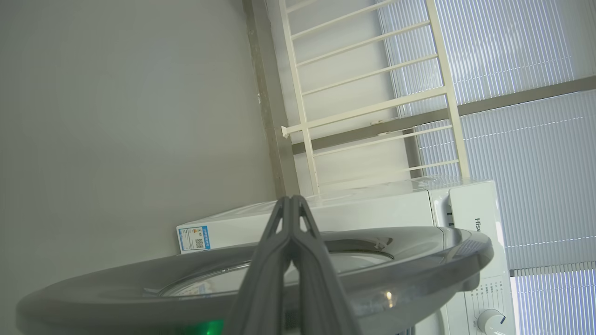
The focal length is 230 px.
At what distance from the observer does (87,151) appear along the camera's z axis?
47.0 cm

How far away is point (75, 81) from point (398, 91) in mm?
1222

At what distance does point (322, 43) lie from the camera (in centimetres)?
122.8

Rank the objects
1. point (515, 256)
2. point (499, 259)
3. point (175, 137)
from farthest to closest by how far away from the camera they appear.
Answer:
point (515, 256) > point (175, 137) > point (499, 259)

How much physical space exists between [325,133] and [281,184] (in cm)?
39.0

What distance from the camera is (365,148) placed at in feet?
4.092

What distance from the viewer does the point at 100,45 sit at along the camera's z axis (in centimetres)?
53.2

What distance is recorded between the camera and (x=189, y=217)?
0.703m

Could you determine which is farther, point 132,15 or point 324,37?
point 324,37

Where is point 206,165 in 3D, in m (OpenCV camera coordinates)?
(-0.329, 0.016, 0.817)

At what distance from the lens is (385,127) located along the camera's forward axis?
121.2 cm

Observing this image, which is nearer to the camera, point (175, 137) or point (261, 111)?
point (175, 137)

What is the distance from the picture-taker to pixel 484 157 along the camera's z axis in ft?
3.408

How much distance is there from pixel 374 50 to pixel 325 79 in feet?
0.944

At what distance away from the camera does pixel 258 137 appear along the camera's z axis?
1.250m

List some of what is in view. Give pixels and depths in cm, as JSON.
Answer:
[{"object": "white railing", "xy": [363, 111], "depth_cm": 116.4}]

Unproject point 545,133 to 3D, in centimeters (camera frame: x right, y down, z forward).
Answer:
(111.4, -12.3, 95.9)

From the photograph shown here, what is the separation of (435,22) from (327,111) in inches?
25.54
